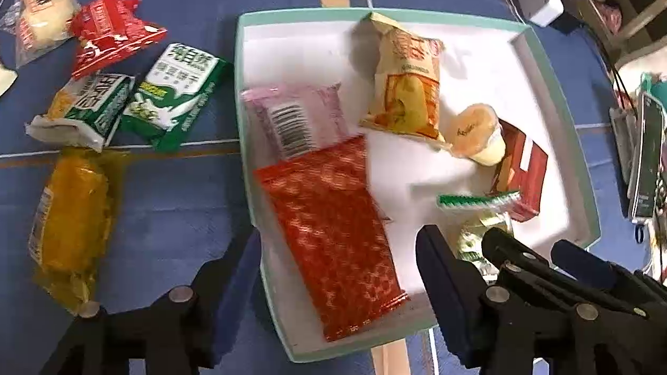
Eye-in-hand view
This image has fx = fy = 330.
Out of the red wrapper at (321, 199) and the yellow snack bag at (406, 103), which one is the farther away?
the yellow snack bag
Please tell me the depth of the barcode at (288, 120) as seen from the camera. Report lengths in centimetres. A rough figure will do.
19 cm
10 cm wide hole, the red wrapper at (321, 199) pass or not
yes
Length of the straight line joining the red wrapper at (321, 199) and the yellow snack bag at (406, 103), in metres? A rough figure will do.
0.09 m
